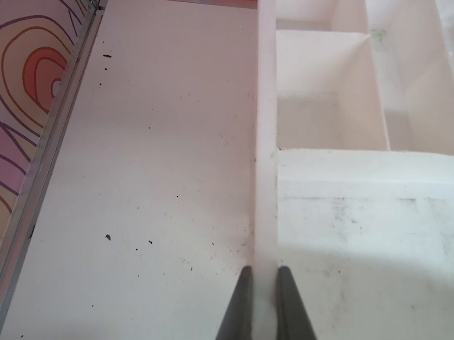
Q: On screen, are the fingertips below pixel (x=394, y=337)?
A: No.
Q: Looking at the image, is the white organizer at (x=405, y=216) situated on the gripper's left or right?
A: Right.
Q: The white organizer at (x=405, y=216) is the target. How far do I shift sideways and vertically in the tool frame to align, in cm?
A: Right by 8.7 centimetres; down by 2.1 centimetres.
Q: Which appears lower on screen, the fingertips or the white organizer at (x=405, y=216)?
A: The fingertips.
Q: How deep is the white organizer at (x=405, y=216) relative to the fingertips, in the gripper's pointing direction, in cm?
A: 5.6 centimetres.
